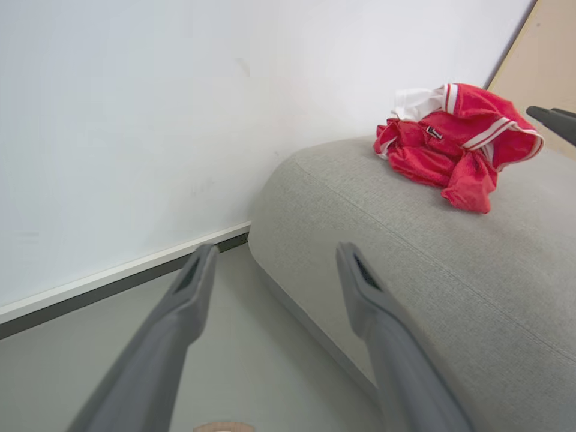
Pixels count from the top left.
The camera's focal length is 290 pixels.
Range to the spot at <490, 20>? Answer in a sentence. The spot at <490, 20> is at a depth of 106.2 cm.
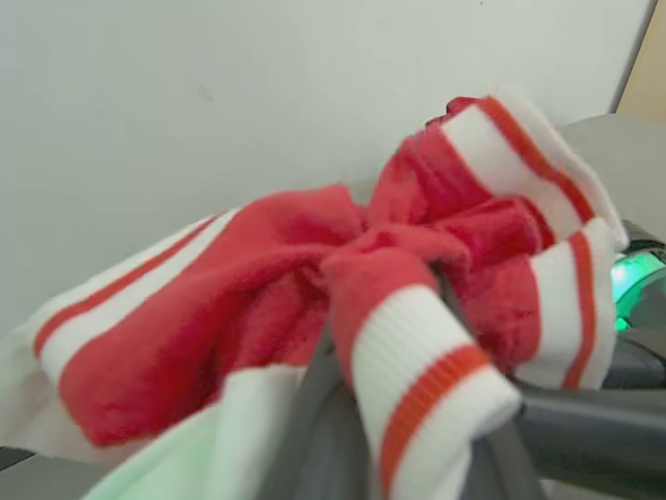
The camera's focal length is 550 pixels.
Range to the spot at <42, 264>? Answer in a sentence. The spot at <42, 264> is at a depth of 60.7 cm.
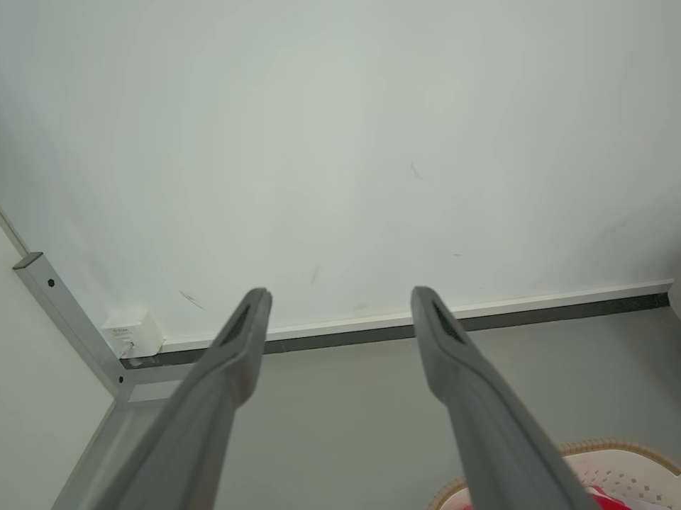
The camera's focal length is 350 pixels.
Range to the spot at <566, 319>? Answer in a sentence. The spot at <566, 319> is at a depth of 75.1 cm.
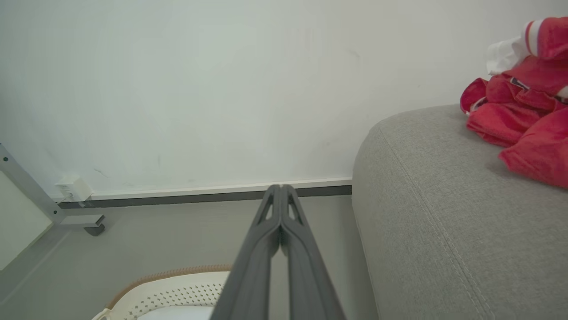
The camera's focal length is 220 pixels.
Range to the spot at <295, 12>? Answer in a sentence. The spot at <295, 12> is at a depth of 45.6 cm.
